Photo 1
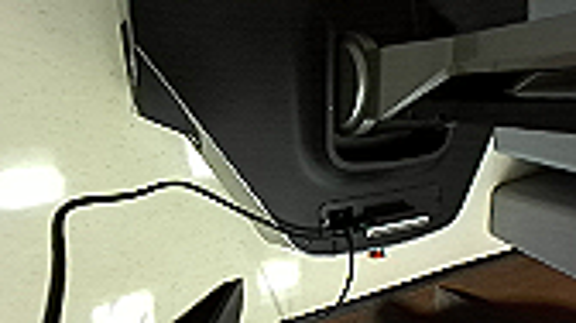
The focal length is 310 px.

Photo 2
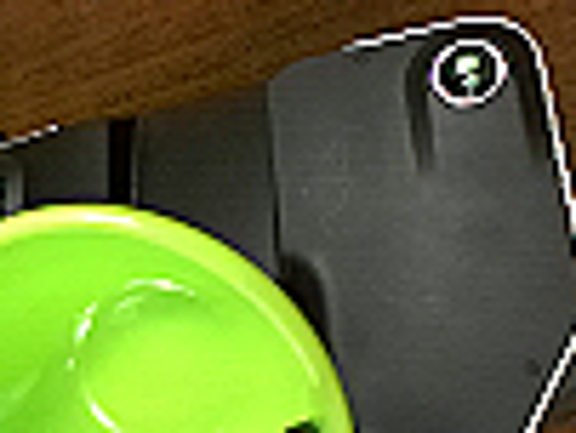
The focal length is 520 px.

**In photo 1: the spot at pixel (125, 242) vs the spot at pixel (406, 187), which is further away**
The spot at pixel (125, 242).

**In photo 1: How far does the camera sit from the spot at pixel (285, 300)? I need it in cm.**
86.8 cm.

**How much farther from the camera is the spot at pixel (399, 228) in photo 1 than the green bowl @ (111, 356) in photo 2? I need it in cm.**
29.1 cm.

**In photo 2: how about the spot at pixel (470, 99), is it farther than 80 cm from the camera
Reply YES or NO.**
NO.

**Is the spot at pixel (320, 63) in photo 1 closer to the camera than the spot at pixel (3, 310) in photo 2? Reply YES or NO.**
NO.

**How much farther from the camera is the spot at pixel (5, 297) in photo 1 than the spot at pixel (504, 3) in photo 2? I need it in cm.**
16.2 cm.

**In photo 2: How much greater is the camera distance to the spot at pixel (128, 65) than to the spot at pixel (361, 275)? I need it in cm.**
25.6 cm.

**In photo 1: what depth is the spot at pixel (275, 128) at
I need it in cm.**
40.4 cm.

